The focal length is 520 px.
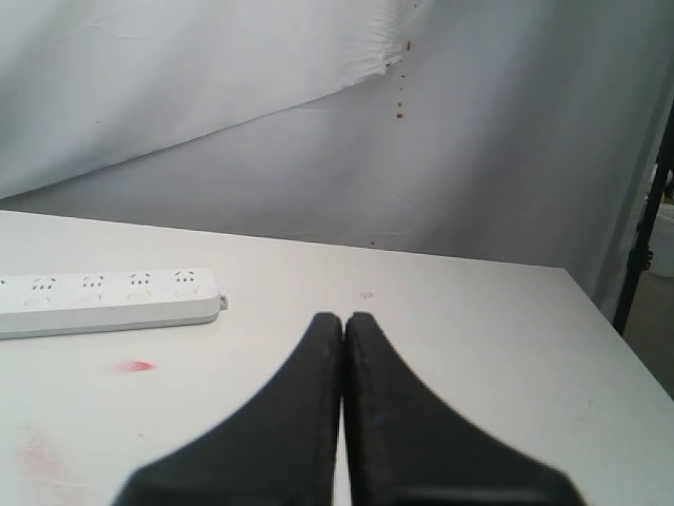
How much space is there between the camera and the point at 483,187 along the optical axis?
95.1cm

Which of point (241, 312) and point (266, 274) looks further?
point (266, 274)

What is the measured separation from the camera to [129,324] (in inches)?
18.92

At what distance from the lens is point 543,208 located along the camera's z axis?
968mm

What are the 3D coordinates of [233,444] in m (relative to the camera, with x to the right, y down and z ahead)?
(-0.013, 0.026, 0.064)

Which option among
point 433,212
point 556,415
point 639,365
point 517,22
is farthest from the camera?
point 433,212

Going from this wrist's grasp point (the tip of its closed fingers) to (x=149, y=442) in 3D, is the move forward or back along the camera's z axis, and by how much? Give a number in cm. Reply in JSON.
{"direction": "forward", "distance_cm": 24.9}

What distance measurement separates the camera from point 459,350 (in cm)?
51.1

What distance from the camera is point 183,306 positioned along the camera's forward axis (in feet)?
1.61

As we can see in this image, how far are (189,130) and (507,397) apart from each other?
0.68 meters

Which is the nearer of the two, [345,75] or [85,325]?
[85,325]

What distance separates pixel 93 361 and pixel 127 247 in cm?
21.8

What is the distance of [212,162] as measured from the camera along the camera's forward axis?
0.92m

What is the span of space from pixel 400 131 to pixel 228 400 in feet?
2.03

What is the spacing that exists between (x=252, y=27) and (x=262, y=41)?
0.03 metres

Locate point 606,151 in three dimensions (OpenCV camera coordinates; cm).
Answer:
(48.0, -14.3, 93.3)

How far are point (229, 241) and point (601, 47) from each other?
0.69 metres

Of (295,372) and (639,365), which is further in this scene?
(639,365)

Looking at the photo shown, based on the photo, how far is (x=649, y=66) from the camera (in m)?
0.88

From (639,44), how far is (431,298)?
0.61 m

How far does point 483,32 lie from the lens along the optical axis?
854mm

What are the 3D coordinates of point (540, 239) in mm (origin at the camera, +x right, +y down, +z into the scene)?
(387, 16, 990)

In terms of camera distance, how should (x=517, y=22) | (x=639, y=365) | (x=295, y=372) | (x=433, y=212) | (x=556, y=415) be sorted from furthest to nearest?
(x=433, y=212) → (x=517, y=22) → (x=639, y=365) → (x=556, y=415) → (x=295, y=372)

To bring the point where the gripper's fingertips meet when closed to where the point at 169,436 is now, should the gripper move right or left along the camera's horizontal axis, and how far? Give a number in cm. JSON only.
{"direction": "left", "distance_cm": 12.2}

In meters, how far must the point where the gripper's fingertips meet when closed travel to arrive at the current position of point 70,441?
0.33

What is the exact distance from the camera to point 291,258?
65.4 cm

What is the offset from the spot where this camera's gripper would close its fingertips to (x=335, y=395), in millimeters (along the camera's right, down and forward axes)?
(-2, -6, -31)
